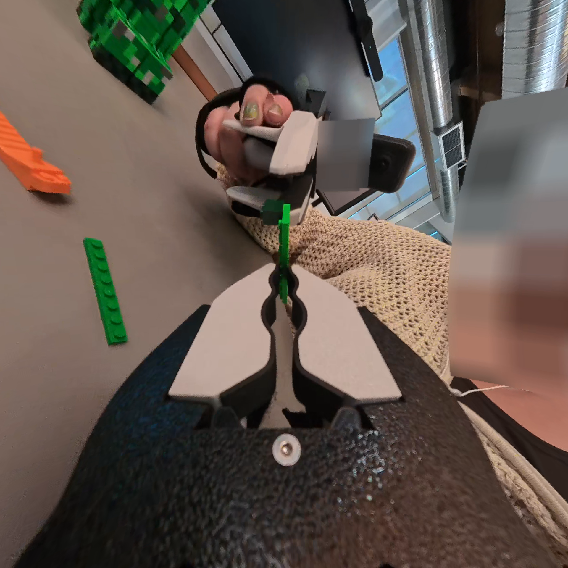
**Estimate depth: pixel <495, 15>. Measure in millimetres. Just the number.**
2405

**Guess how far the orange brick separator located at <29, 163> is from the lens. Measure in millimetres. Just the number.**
123

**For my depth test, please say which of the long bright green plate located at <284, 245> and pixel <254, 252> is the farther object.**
pixel <254, 252>

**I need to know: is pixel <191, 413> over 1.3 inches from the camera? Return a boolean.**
true

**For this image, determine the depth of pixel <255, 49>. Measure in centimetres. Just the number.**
209.4

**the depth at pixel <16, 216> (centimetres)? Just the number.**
11.4

